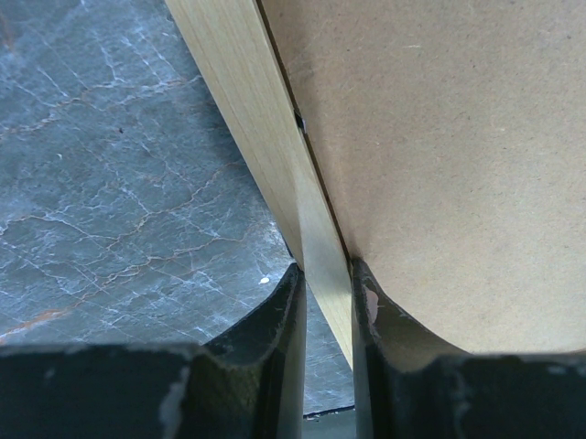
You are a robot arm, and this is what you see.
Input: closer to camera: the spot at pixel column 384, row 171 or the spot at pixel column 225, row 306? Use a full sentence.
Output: From the camera's viewpoint, the closer of the spot at pixel column 384, row 171 and the spot at pixel column 225, row 306 is the spot at pixel column 384, row 171.
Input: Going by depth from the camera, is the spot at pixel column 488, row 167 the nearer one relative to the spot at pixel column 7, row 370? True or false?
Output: False
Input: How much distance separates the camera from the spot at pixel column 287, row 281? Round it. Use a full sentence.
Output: Along the camera's viewing axis, the spot at pixel column 287, row 281 is 5 inches out.
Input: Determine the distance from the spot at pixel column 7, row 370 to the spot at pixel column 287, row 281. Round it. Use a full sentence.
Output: A straight line from the spot at pixel column 7, row 370 to the spot at pixel column 287, row 281 would be 3 inches long.
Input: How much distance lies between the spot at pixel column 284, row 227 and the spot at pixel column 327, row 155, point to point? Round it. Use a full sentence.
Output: Measured point to point, the spot at pixel column 284, row 227 and the spot at pixel column 327, row 155 are 1 inch apart.
